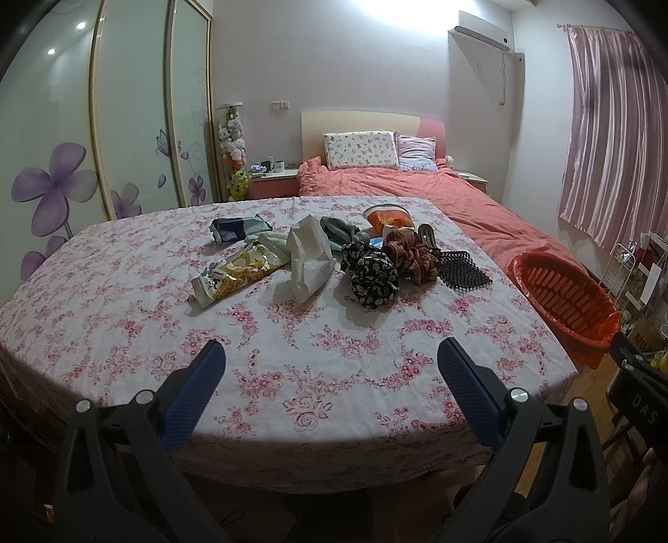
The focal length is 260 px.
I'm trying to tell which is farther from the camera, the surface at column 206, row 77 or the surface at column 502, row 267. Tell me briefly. the surface at column 206, row 77
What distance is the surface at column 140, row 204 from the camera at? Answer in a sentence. It's 106.5 centimetres away.
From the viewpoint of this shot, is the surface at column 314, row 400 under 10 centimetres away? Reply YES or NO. NO
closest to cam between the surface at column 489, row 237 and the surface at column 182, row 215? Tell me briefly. the surface at column 182, row 215
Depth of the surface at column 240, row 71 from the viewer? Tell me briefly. About 173.6 centimetres from the camera.
